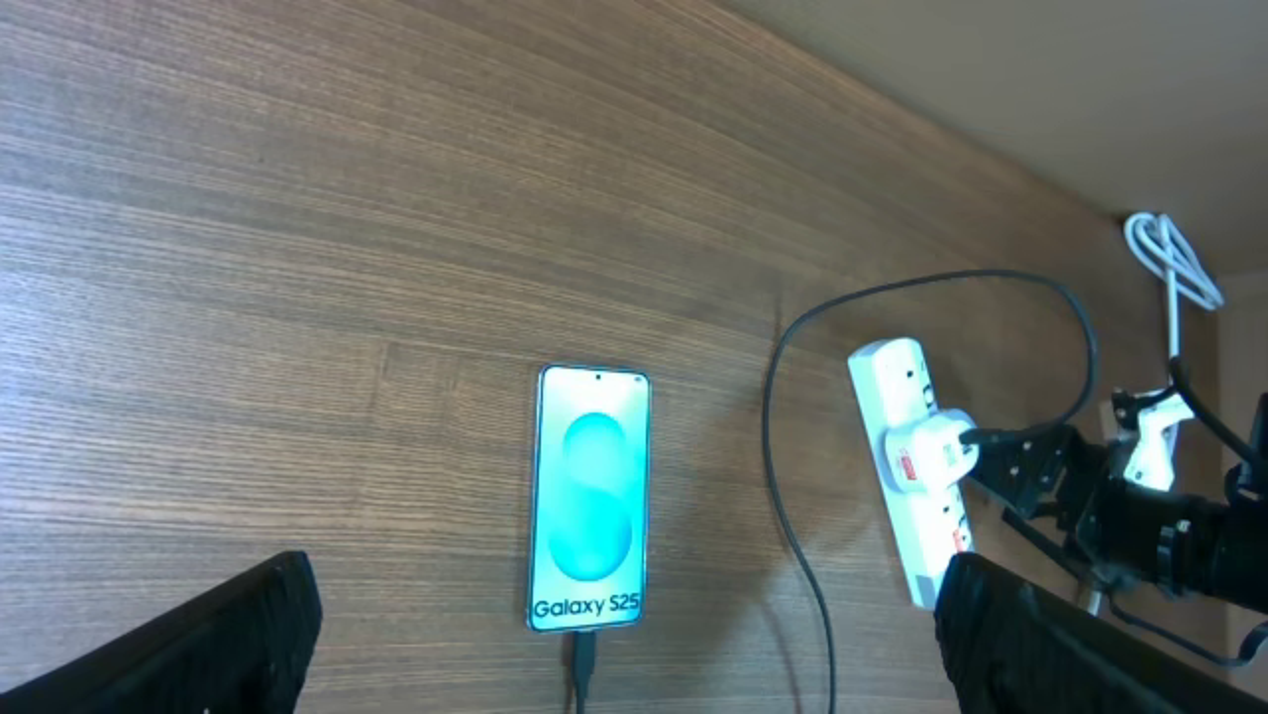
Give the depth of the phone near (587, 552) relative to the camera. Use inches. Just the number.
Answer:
14.2
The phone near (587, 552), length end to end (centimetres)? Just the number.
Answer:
14.5
